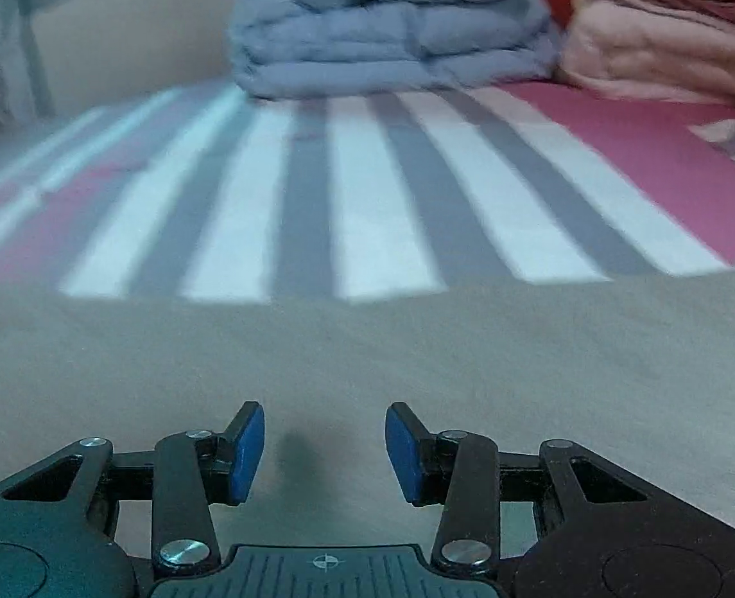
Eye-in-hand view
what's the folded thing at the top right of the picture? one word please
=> blanket
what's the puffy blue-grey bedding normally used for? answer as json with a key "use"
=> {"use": "keeping warm while sleeping"}
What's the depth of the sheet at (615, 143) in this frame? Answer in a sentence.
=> From the lens, the sheet at (615, 143) is about 16.9 in away.
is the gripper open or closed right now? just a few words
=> open, holding nothing
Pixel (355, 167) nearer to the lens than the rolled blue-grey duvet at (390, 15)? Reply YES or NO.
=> YES
